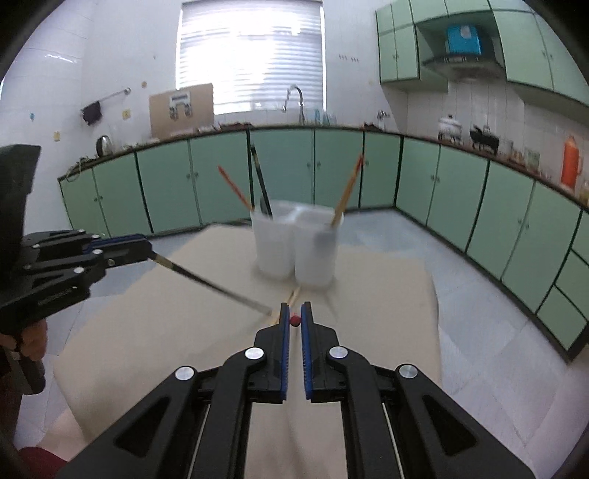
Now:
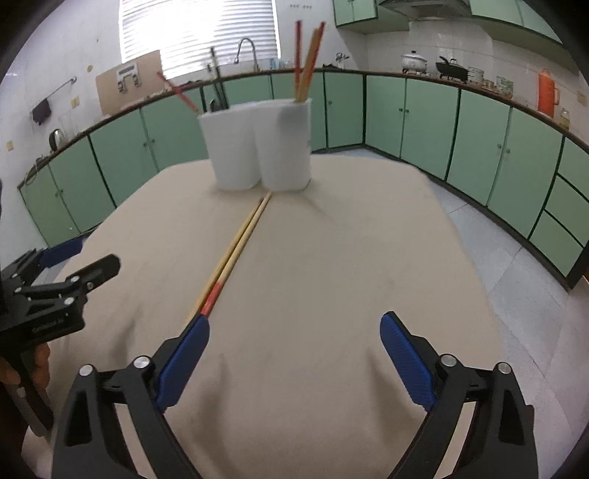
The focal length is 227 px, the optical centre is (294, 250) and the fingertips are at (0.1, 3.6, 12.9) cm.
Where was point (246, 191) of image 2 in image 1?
[282, 280]
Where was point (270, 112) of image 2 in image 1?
[307, 232]
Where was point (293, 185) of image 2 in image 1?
[319, 285]
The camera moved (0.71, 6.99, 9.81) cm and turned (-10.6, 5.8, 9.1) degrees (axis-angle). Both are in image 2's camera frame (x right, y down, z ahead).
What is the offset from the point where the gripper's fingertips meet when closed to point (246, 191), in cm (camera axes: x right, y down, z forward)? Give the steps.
Match in image 1: (282, 280)
Lens distortion: too large to triangulate
Estimated depth ≈ 31.8 cm
Right of the camera ≈ -7.0 cm
Down from the camera ≈ -8.7 cm
Offset = (right, down, depth) - fingertips = (-7.0, -8.7, 31.8) - (0.1, 3.6, 12.9) = (-7.1, -12.3, 18.9) cm
Between the fingers? no
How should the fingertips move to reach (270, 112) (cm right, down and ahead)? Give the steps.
Match in image 1: (307, 232)
Lens distortion: too large to triangulate
Estimated depth ≈ 22.6 cm
Right of the camera ≈ -2.8 cm
Down from the camera ≈ -15.9 cm
Offset = (right, down, depth) - fingertips = (-2.8, -15.9, 22.6) - (0.1, 3.6, 12.9) = (-2.9, -19.5, 9.7) cm
Between the fingers? no
